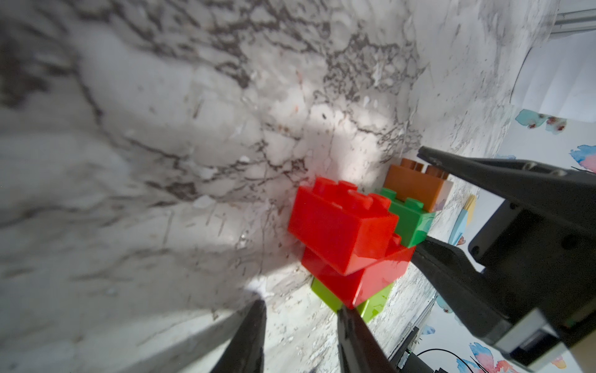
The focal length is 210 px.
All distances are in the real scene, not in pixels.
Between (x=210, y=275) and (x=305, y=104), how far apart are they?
66mm

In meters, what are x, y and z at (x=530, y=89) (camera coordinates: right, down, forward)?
(0.395, -0.162, 0.357)

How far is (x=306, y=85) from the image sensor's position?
0.242ft

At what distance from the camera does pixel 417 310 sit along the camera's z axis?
49.5 centimetres

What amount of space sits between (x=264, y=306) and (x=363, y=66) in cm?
10.7

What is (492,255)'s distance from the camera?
0.131 m

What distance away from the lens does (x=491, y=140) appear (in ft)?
1.294

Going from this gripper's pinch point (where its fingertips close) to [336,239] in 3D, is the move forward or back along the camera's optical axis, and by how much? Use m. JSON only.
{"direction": "back", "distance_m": 0.022}

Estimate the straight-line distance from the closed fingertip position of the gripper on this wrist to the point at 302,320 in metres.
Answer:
0.038

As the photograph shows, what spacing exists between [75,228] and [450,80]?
8.65 inches

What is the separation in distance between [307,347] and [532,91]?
516 mm

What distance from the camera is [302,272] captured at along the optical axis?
0.359 ft

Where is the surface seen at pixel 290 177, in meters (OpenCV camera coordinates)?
(-0.004, -0.005, 0.082)

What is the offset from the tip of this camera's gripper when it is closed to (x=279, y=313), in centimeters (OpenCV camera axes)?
(-1.1, 0.9, 1.2)

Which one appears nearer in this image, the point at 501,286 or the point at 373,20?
the point at 373,20

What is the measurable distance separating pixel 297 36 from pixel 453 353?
0.981m

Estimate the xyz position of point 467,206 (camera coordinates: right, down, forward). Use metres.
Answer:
(0.349, 0.031, 0.437)

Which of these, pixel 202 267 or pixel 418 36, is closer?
pixel 202 267

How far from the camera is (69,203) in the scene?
44 millimetres

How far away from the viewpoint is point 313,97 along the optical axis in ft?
0.253

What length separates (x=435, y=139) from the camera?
182mm

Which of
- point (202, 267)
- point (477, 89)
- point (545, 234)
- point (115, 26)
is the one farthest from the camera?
point (477, 89)

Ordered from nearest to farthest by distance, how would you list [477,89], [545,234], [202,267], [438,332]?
[202,267] → [545,234] → [477,89] → [438,332]

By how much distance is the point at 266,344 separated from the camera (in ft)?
0.358

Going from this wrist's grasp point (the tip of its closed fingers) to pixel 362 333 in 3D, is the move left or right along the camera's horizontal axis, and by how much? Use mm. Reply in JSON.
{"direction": "right", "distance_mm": 21}

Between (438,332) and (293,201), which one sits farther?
(438,332)

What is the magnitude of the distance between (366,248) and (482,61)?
23.7 centimetres
